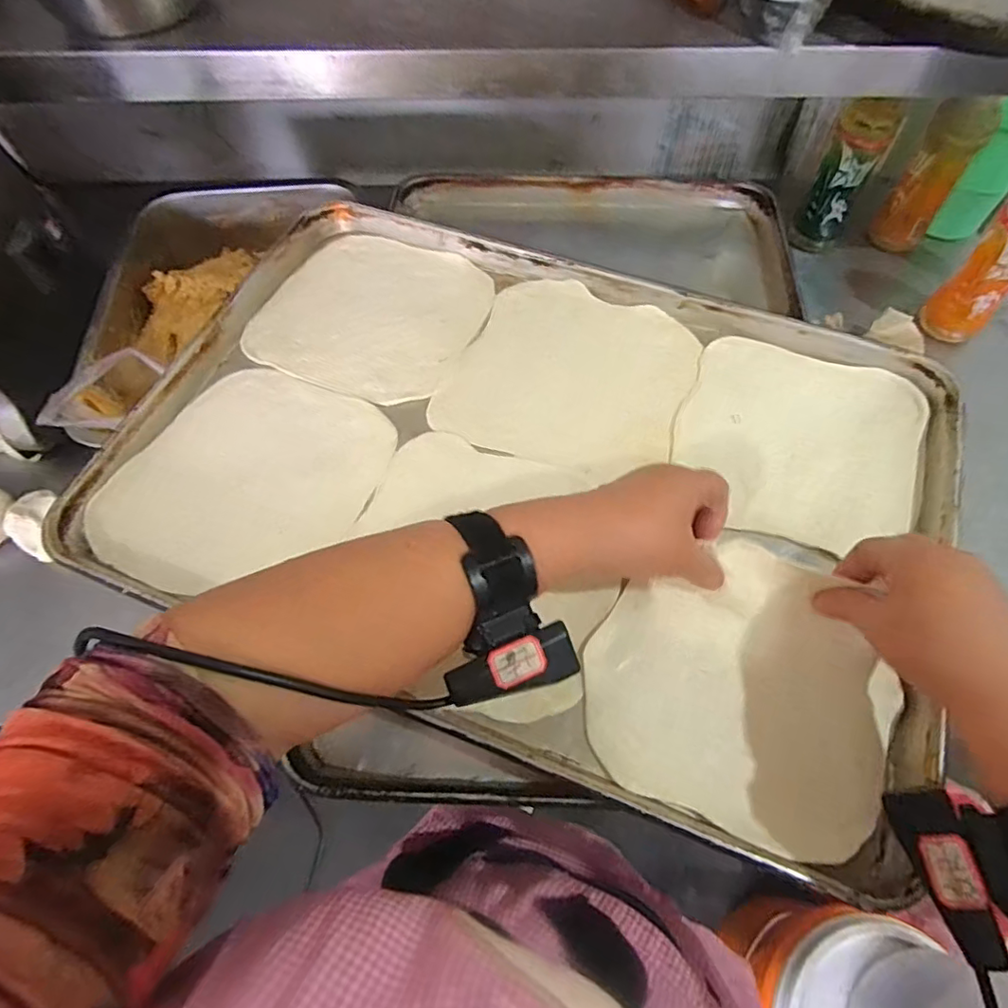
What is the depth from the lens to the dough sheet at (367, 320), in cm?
52.3
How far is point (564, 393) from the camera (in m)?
0.483
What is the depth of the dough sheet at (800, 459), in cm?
45.7
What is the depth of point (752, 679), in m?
0.336
